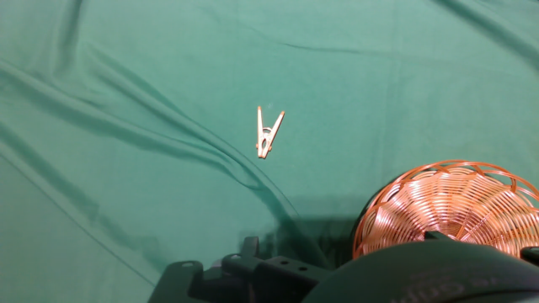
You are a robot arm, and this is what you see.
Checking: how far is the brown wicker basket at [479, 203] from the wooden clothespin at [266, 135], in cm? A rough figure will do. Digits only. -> 24
